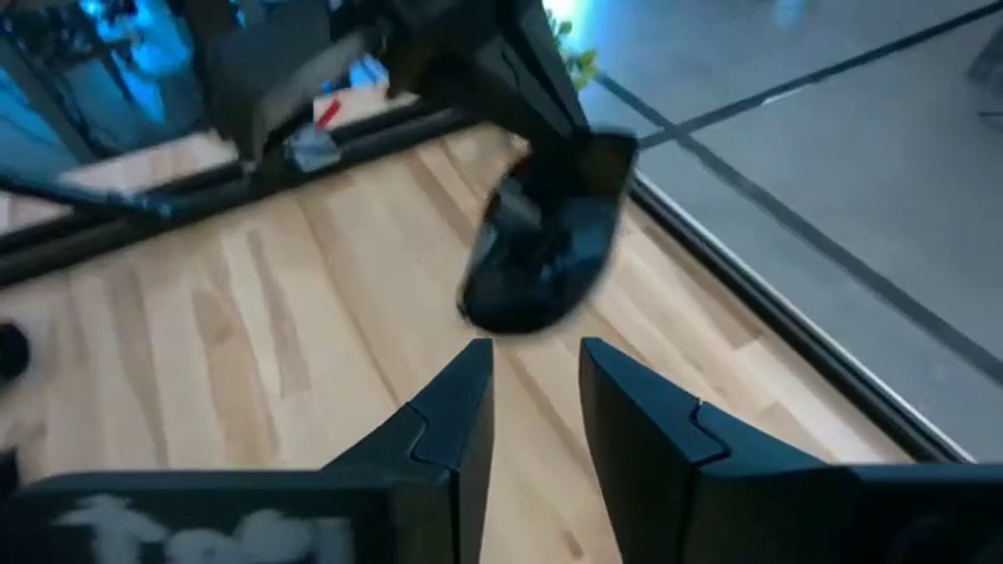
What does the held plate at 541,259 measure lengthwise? I'd say 0.088 metres.
